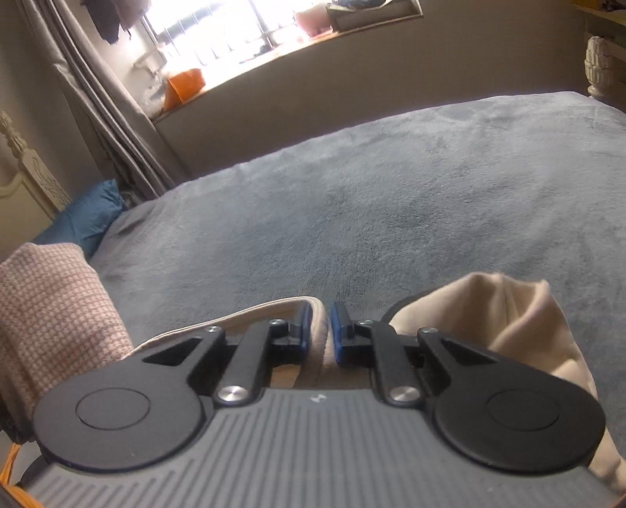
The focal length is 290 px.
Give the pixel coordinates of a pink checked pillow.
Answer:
(51, 312)

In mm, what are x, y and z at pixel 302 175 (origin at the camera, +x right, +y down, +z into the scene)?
(-26, -119, 522)

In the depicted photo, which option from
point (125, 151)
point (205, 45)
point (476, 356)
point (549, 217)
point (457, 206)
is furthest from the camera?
point (205, 45)

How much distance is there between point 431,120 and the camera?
49.4 centimetres

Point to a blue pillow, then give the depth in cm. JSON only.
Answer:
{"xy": [86, 223], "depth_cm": 77.8}

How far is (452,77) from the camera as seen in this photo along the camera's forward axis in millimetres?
989

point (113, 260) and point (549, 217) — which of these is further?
point (113, 260)

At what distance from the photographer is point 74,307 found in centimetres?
34.0

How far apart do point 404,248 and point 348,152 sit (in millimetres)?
263

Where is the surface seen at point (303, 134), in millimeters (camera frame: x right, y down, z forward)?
(-64, -493, 1291)

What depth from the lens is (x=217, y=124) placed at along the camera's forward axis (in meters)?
1.31

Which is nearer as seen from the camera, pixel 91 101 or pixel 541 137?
pixel 541 137

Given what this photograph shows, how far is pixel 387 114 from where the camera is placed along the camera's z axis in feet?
3.81

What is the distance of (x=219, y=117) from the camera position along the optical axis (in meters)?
1.28

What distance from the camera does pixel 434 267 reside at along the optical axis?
29.2cm

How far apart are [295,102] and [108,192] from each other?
87.4cm

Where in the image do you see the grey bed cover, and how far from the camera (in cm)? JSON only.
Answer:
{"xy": [391, 194], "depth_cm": 39.5}

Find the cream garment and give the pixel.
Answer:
(508, 312)

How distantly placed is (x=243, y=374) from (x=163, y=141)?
166.0 centimetres

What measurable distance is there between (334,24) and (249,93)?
50.1 cm

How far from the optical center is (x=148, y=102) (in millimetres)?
1337
